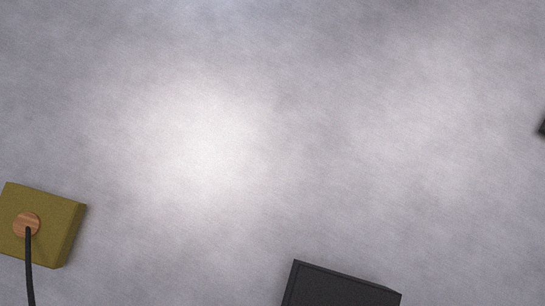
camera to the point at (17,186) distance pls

44.9 cm

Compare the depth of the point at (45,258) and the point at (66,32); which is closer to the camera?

the point at (45,258)

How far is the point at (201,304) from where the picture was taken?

45.8 cm

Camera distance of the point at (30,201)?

44.6 cm

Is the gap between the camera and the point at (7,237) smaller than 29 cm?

nope

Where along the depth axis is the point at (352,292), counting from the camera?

41.3 cm

